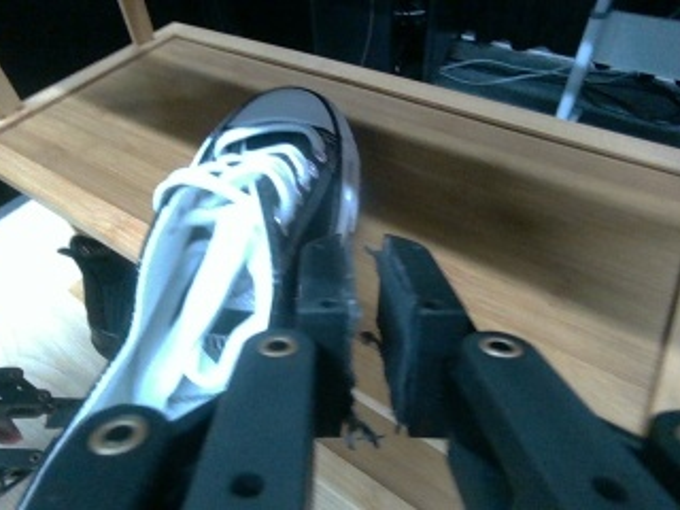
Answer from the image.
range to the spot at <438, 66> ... 1883 millimetres
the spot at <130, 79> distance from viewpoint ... 373 millimetres
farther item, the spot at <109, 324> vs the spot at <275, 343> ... the spot at <109, 324>
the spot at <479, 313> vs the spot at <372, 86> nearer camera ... the spot at <479, 313>
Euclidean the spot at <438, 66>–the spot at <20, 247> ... 1742 millimetres
